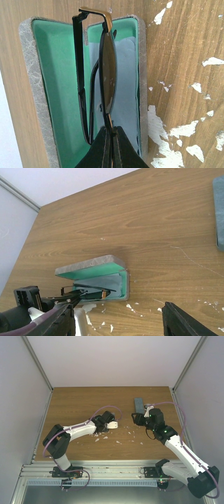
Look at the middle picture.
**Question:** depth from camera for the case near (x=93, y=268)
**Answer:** ~34.4 centimeters

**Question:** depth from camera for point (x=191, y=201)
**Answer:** ~37.1 centimeters

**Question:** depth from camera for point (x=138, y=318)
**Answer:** ~31.3 centimeters

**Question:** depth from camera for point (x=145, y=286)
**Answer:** ~33.6 centimeters

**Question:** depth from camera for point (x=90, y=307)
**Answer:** ~38.6 centimeters

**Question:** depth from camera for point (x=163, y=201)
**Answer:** ~41.7 centimeters

